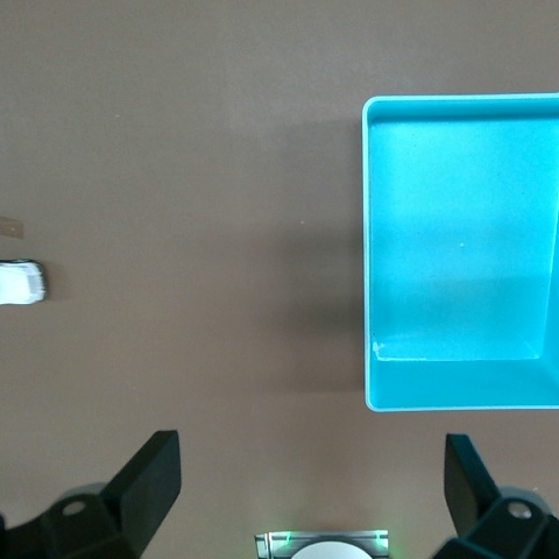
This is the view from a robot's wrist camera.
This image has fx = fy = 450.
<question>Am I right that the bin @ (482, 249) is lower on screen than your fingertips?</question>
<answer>No</answer>
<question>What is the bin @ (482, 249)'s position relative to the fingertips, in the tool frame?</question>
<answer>Right by 17.7 cm; up by 5.3 cm; forward by 38.2 cm</answer>
